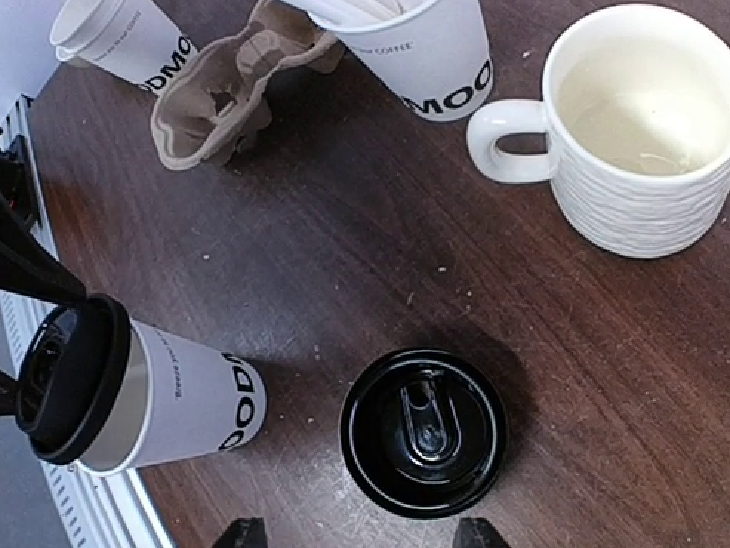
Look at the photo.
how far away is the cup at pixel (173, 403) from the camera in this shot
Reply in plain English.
The range from the camera to the cup at pixel (173, 403) is 22.7 cm.
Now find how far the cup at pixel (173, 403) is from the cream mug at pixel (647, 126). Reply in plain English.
A string stretched from the cream mug at pixel (647, 126) to the cup at pixel (173, 403) would measure 28.7 cm.
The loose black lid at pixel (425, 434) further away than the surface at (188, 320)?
No.
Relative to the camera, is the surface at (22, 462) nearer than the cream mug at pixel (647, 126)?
No.
